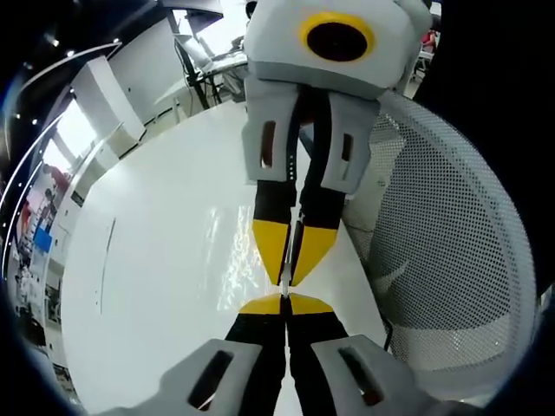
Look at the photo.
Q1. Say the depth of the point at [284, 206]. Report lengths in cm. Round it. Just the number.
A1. 12

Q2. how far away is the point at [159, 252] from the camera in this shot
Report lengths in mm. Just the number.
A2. 292

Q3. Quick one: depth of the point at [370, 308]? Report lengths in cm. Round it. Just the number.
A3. 18

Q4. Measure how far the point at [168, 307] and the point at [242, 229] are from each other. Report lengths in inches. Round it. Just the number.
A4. 7

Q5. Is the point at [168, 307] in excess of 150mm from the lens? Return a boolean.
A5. True

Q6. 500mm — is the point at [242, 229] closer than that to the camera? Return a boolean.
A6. True

